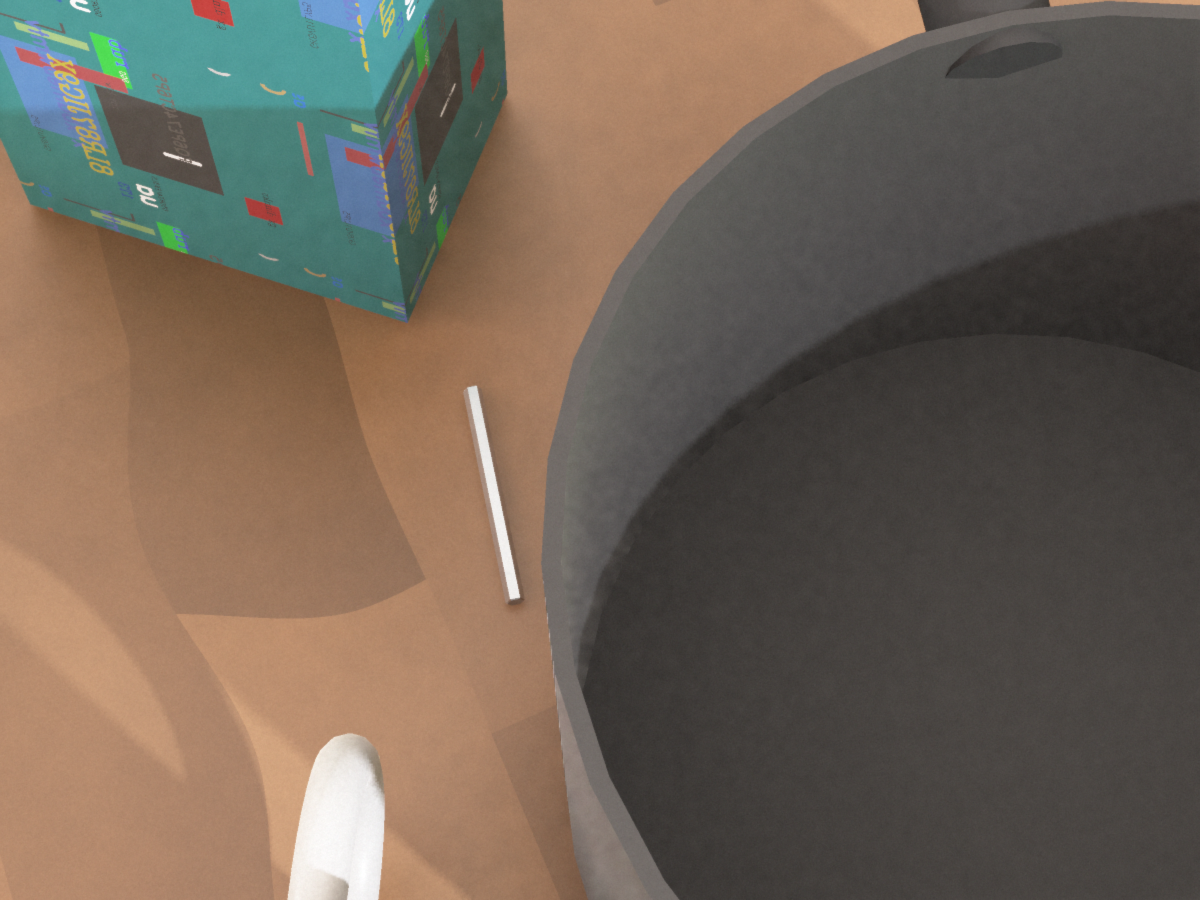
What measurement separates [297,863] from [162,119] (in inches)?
6.13

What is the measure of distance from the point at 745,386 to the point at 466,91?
8.8 centimetres

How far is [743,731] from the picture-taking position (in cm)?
41.9

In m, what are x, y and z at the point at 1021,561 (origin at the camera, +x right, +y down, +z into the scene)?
(0.088, 0.023, 0.435)

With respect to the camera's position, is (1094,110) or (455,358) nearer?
(1094,110)

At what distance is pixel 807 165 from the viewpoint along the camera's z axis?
368 mm

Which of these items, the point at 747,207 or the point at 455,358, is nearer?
the point at 747,207

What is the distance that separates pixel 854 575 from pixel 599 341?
0.124 m

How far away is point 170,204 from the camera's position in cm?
44.8

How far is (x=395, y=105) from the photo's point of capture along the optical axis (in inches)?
15.64

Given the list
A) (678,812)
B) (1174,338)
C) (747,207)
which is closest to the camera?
(747,207)

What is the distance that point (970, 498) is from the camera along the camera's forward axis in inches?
17.36

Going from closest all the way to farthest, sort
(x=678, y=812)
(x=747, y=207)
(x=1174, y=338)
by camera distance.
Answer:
(x=747, y=207), (x=678, y=812), (x=1174, y=338)

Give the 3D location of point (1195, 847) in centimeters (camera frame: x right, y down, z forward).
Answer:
(11.7, 7.8, 41.0)

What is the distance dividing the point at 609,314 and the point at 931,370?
0.459ft

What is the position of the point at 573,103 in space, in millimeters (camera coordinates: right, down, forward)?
(-6, -80, 486)

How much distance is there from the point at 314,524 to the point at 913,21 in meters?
0.187

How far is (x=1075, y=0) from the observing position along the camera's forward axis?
1.639 feet

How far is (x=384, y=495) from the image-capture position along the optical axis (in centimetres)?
44.4

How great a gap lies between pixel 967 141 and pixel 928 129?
1.2 cm

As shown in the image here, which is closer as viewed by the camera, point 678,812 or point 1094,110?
point 1094,110

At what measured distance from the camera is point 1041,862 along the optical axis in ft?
1.341

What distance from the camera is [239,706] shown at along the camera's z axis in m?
0.424
